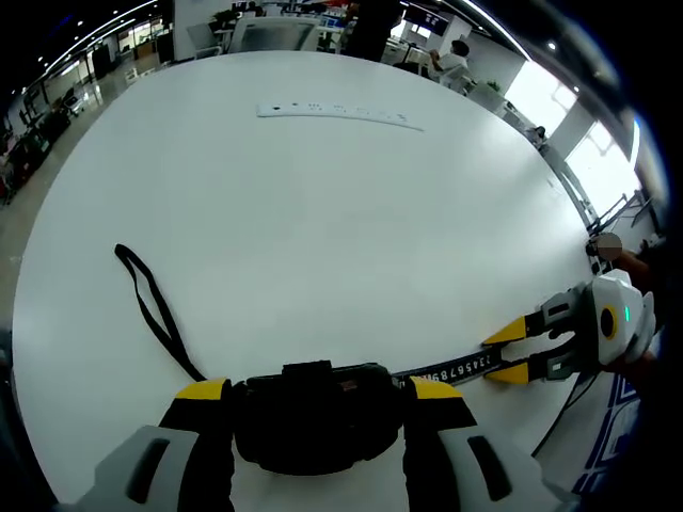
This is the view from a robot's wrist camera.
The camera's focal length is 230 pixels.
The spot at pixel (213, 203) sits 19.5 cm from the camera.
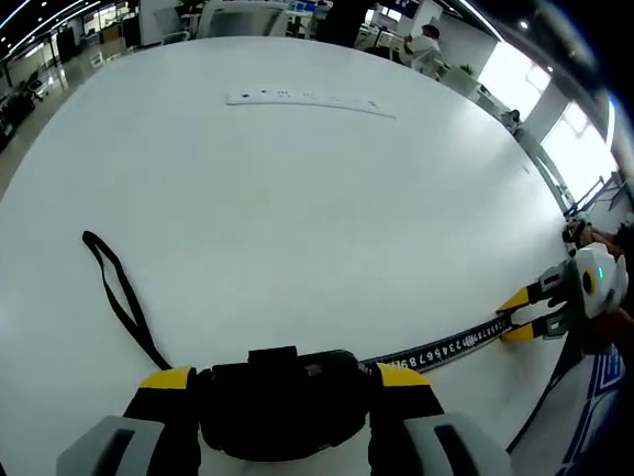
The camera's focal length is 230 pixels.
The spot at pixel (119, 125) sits 22.9 cm from the camera.
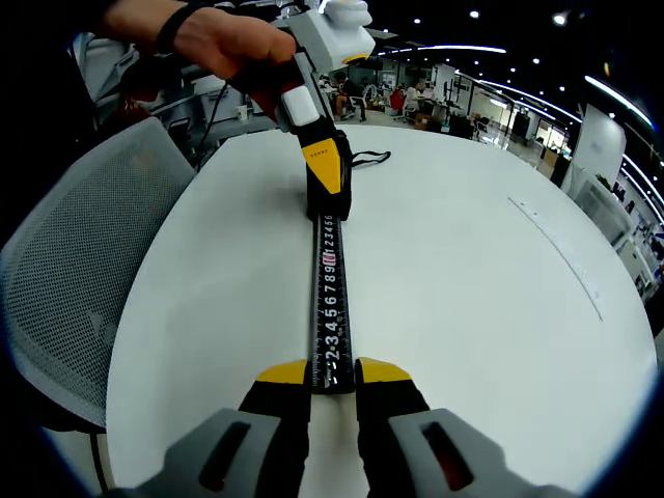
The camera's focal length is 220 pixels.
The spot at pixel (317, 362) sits 11.1 cm from the camera.
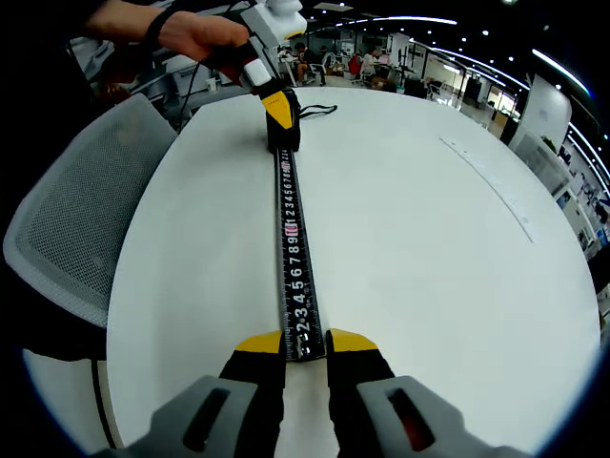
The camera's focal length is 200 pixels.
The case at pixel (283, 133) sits 24.4 cm from the camera.
